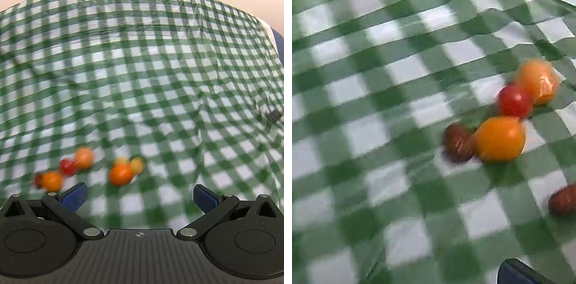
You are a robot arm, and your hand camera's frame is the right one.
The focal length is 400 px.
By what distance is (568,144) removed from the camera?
1.074 feet

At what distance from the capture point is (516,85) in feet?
1.11

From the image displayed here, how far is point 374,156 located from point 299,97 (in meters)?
0.10

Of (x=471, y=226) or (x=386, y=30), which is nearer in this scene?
(x=471, y=226)

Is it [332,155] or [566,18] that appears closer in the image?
[332,155]

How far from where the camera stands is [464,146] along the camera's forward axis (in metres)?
0.31

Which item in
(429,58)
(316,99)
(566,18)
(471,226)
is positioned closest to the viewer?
(471,226)

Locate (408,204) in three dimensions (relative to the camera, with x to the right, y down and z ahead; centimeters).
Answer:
(-1.9, 4.7, 29.3)

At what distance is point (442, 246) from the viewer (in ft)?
0.89

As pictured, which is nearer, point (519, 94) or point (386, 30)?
point (519, 94)

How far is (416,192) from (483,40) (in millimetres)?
187

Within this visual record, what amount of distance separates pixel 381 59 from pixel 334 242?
0.19 meters

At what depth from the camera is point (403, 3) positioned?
1.384 ft

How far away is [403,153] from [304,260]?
11.7cm

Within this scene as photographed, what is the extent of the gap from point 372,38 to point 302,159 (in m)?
0.16

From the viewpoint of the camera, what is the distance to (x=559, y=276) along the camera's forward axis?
0.834 ft

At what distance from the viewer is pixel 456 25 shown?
41.0 centimetres

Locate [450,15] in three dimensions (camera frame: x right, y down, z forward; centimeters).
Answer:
(2.1, -13.8, 41.5)

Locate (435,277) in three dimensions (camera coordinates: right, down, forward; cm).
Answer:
(0.3, 9.2, 25.8)

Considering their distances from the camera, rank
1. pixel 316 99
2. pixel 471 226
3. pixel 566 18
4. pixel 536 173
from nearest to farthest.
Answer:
pixel 471 226 → pixel 536 173 → pixel 316 99 → pixel 566 18

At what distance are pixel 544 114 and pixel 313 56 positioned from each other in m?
0.23

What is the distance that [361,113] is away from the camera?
0.34m

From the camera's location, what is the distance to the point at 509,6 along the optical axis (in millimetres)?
422
